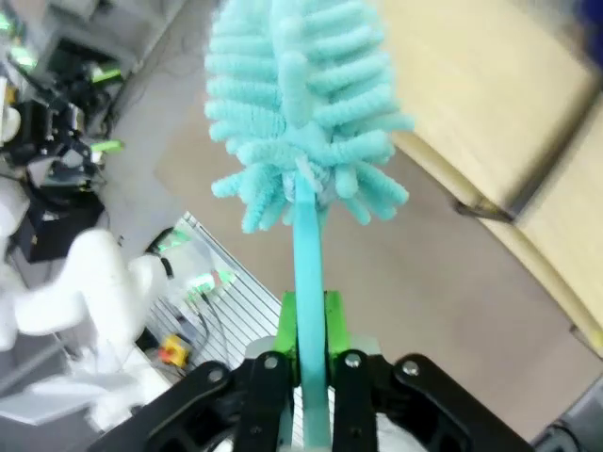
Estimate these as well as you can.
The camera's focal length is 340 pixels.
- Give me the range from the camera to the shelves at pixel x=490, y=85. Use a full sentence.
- Measured from the camera, the shelves at pixel x=490, y=85 is 11.0 inches away.
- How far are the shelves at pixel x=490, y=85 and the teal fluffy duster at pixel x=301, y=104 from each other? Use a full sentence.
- The straight-line distance between the shelves at pixel x=490, y=85 and the teal fluffy duster at pixel x=301, y=104 is 10.7 inches.
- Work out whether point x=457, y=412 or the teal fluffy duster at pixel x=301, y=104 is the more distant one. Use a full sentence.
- Of the two, point x=457, y=412 and the teal fluffy duster at pixel x=301, y=104, the farther is the teal fluffy duster at pixel x=301, y=104.
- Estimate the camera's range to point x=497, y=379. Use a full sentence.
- In camera coordinates, point x=497, y=379 has a depth of 24.0 inches.
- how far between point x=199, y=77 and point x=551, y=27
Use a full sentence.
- The distance of point x=199, y=77 from point x=551, y=27 is about 70.8 inches.
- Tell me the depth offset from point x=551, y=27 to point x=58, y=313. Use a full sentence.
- The front-to-back separation from point x=551, y=27 back to point x=58, y=313 is 14.6 inches.
